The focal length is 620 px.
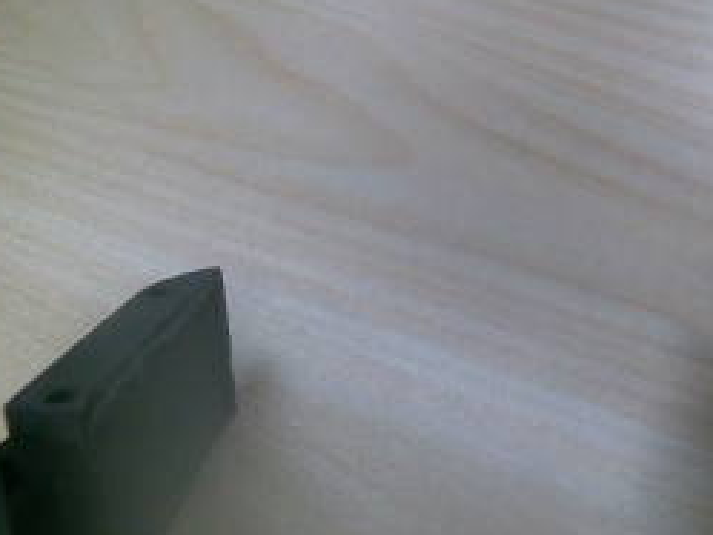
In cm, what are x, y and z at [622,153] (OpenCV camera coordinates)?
(5.4, -2.3, 12.1)

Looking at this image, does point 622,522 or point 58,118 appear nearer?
point 622,522

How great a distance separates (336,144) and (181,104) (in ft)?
0.116

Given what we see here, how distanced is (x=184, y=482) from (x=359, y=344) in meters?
0.038

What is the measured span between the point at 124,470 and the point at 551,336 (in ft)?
0.230

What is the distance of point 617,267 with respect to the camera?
0.109 m

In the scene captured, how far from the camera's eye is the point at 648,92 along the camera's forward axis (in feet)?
0.418

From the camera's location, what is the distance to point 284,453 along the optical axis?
0.101 meters

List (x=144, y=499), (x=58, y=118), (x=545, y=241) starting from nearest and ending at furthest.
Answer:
(x=144, y=499)
(x=545, y=241)
(x=58, y=118)

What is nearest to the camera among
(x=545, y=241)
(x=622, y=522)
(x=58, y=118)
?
(x=622, y=522)

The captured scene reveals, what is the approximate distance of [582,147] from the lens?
0.402ft

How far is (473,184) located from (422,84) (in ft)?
0.093

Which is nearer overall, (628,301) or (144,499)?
(144,499)

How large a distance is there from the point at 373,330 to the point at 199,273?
0.110 feet

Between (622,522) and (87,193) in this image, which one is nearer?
(622,522)

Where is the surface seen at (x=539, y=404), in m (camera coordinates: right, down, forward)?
(0.030, 0.023, 0.099)

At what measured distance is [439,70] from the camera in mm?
136

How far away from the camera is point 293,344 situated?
109mm

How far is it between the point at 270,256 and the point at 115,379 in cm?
5.6

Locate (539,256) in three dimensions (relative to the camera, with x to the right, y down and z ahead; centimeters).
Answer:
(3.4, -0.2, 11.2)

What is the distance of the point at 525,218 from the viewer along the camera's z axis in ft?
0.381

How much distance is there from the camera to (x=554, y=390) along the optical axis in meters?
0.100

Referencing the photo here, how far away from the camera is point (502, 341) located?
0.345 feet
